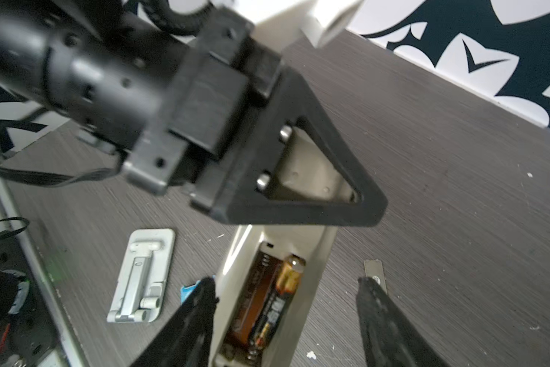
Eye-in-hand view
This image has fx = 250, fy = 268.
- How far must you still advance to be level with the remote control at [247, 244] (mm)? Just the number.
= 24
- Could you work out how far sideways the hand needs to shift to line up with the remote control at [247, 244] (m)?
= 0.018 left
